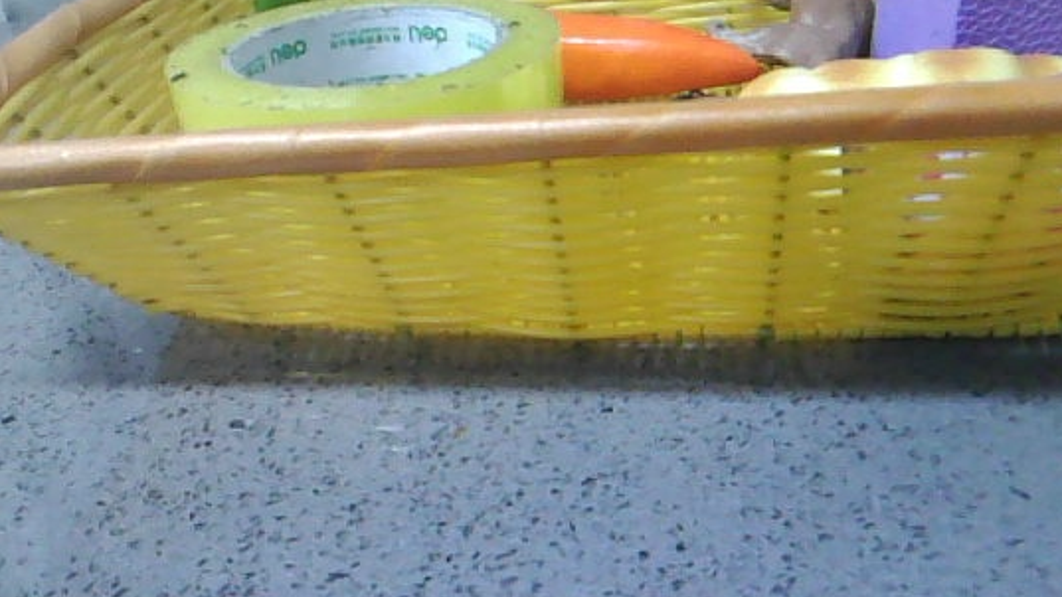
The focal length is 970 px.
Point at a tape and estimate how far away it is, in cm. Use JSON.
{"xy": [378, 54], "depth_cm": 30.7}
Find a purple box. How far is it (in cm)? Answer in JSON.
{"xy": [924, 14], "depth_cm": 31.1}
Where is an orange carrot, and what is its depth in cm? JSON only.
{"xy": [616, 58], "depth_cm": 34.2}
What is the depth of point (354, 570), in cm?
19.3
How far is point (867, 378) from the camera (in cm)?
23.1
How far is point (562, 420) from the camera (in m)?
0.227
